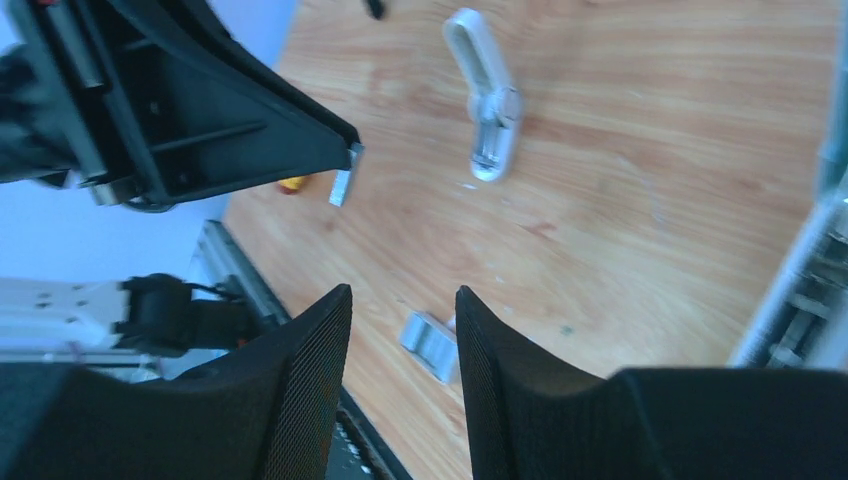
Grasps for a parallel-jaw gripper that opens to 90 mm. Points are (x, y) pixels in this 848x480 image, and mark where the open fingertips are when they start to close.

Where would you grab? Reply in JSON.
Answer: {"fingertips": [[422, 377], [448, 312]]}

